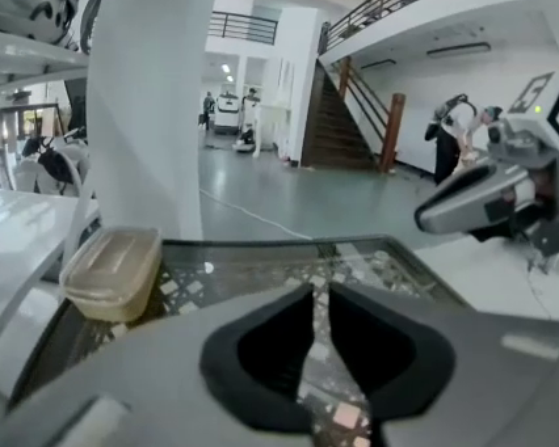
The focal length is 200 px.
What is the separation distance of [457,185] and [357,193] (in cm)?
190.3

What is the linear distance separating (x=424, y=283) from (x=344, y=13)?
786.6 cm

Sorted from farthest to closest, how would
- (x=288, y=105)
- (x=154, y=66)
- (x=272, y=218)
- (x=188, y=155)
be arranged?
1. (x=288, y=105)
2. (x=272, y=218)
3. (x=188, y=155)
4. (x=154, y=66)

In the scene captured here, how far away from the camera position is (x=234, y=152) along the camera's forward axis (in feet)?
9.53

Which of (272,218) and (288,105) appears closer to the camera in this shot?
(272,218)

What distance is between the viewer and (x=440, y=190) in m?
0.16

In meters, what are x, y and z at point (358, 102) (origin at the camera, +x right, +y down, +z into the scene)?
(1.660, -2.561, 3.464)

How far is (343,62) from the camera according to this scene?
369.1cm

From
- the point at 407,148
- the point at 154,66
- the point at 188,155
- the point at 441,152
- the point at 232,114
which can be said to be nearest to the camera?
the point at 154,66

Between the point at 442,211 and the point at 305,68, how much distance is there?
8.678ft

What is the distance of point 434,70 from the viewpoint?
2.40m

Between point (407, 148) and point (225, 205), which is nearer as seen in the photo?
point (225, 205)

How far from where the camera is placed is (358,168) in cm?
290.5

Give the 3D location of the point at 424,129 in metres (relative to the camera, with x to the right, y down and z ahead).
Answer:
(2.981, -1.883, 3.083)

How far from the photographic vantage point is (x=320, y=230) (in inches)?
48.25

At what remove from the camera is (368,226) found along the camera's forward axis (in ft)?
4.33

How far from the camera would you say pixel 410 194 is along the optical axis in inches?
84.17

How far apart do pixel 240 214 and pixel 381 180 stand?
2.18 metres

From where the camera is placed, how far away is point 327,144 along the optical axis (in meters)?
2.90

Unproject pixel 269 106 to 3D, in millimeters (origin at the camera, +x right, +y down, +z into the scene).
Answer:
(-176, -1605, 2437)

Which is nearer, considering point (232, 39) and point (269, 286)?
point (269, 286)

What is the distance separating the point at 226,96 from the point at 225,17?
2.77 meters

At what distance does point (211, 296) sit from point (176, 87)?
0.40 meters
